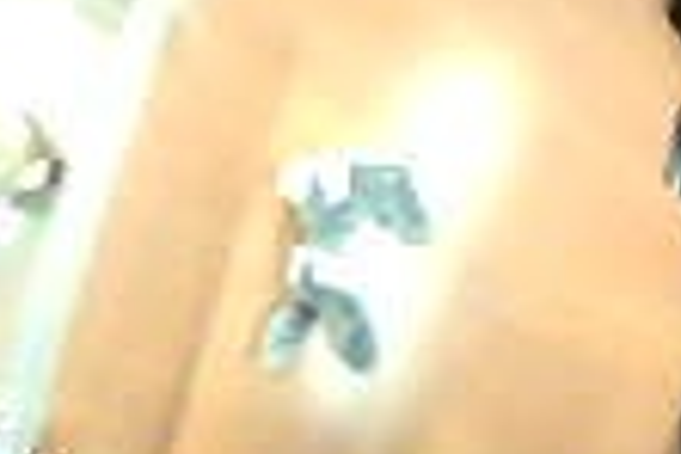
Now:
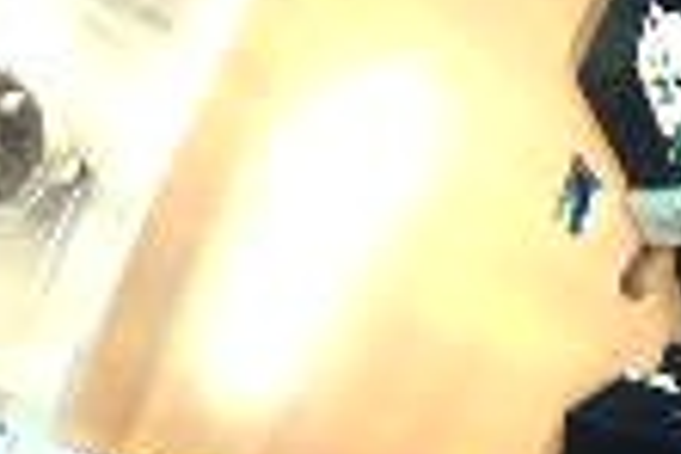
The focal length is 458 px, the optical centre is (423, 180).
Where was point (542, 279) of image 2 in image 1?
[651, 255]
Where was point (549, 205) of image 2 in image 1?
[653, 168]
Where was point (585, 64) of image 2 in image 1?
[677, 1]
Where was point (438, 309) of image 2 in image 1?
[528, 303]
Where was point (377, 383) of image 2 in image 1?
[457, 396]
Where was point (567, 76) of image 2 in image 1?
[657, 16]
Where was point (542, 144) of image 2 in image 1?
[638, 97]
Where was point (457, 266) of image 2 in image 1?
[547, 249]
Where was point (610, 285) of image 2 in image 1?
out of view
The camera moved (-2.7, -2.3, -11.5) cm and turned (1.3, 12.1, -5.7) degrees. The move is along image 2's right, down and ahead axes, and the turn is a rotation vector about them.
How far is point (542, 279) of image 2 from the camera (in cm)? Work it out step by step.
In image 1: (651, 255)
Lens distortion: too large to triangulate
Estimated depth ~ 85.2 cm
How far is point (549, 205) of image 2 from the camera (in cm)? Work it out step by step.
In image 1: (653, 168)
Lens distortion: too large to triangulate
Estimated depth ~ 86.3 cm
